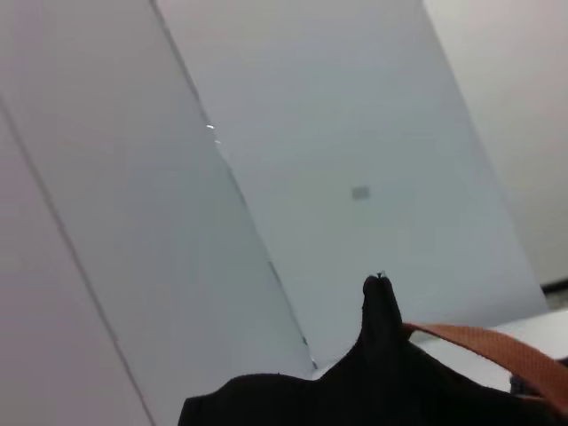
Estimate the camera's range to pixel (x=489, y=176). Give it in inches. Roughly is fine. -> Looks like 33 in.
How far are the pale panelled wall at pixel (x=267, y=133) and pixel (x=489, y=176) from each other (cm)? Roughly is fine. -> 36 cm or so.
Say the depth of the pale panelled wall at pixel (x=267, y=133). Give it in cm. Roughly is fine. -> Looks like 92 cm.
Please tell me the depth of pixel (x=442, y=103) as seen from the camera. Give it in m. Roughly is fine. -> Pixel (x=442, y=103) sits about 0.83 m away.
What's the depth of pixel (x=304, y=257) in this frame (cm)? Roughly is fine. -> I'd say 96 cm.
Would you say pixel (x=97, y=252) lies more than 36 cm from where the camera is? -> yes
